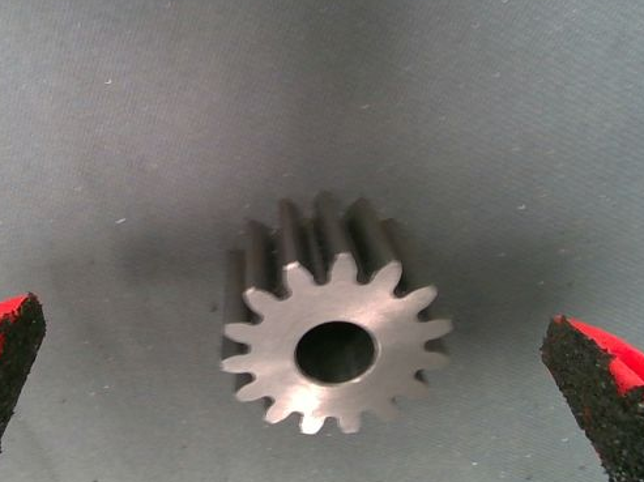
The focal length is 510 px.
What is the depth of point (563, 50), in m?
0.093
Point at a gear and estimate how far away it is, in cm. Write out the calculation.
Pixel: (335, 344)
Opposite edges: (322, 426), (361, 200)
Size in pixels = √((361 - 322)² + (426 - 200)²) = 229 px
Actual size ≈ 4.5 cm
Distance from the camera = focal length × actual size / size in pixels = 510 × 4.5 / 229 = 10.0 cm
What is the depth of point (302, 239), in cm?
9.7
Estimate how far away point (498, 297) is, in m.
0.117
